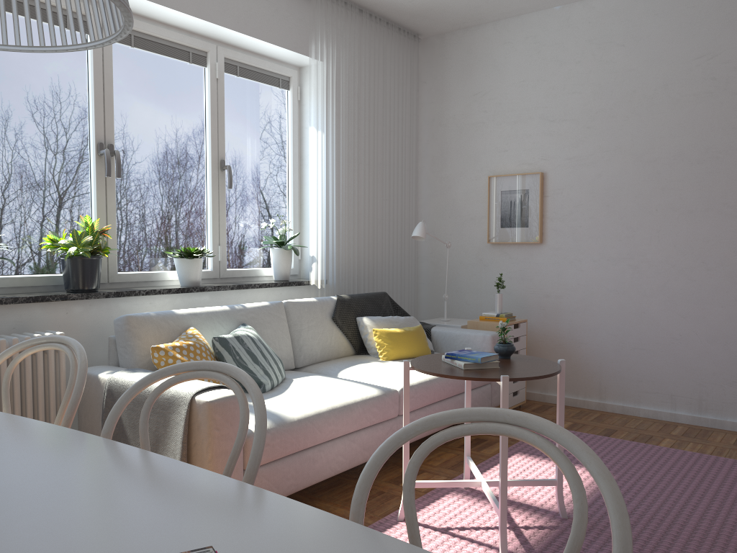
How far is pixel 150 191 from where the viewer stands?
12.1 feet

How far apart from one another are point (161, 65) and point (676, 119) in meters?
3.26

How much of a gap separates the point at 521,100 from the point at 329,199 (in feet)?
5.57

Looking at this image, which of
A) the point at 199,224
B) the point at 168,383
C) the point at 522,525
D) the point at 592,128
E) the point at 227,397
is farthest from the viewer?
the point at 592,128

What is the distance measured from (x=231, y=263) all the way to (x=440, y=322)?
1.61 metres

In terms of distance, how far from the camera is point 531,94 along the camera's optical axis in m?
4.78

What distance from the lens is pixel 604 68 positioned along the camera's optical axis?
14.6 ft

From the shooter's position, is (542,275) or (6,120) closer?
(6,120)

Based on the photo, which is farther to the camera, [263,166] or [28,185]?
[263,166]

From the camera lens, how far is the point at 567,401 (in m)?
4.70

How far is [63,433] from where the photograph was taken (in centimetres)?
130

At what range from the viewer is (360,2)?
4.56m

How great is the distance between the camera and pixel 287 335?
370cm

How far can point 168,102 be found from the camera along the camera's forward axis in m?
3.75

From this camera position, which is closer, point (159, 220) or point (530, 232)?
point (159, 220)

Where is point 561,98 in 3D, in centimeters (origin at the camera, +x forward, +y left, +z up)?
(464, -140, 138)

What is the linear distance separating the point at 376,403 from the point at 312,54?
2427 mm

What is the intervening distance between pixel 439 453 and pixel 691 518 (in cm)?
131

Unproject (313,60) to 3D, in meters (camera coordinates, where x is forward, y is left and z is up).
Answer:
(4.25, 0.37, 1.51)

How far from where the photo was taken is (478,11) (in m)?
4.74

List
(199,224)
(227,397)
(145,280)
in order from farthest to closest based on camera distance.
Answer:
1. (199,224)
2. (145,280)
3. (227,397)

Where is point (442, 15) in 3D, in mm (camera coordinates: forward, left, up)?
(4805, -561, 2049)

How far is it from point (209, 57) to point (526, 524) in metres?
3.17
